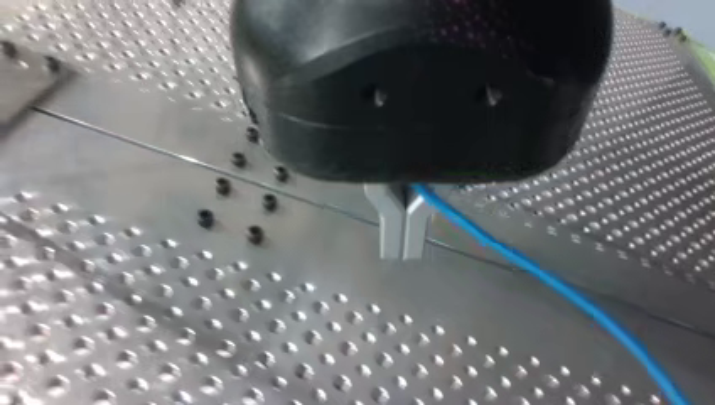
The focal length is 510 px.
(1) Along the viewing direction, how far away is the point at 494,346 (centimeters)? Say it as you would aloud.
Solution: thirty centimetres
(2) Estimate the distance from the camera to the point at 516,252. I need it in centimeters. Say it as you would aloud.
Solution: thirty-five centimetres
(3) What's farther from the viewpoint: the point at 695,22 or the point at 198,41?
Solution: the point at 695,22
